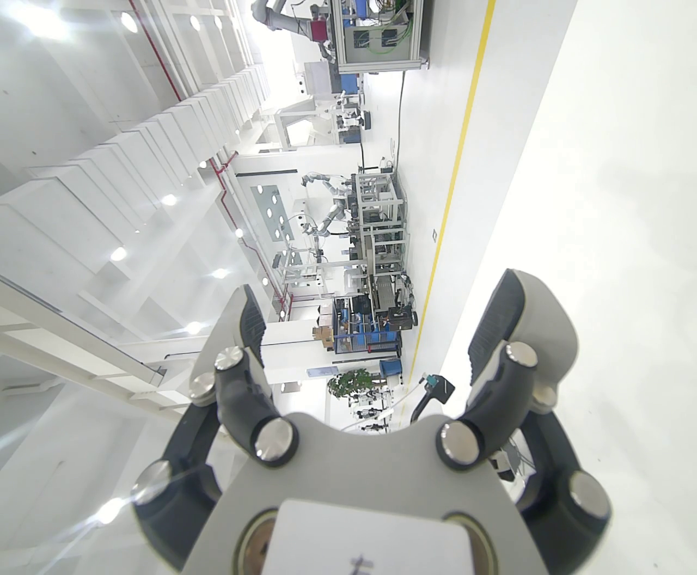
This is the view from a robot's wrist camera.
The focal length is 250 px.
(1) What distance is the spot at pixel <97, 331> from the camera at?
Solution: I'd say 3.102 meters.
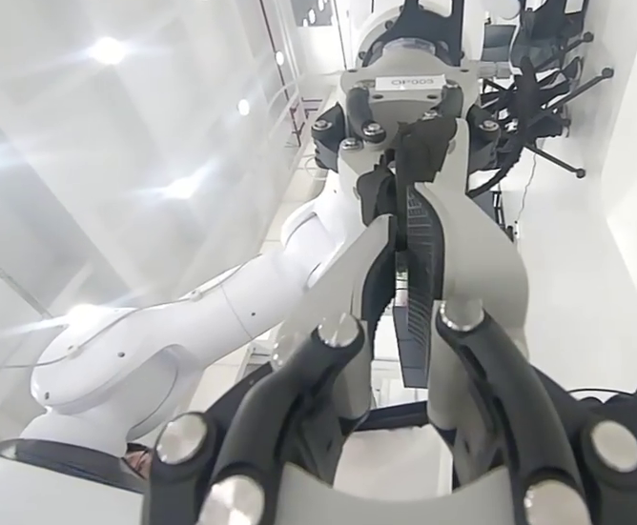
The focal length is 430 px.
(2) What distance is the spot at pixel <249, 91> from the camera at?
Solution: I'd say 5.223 meters.
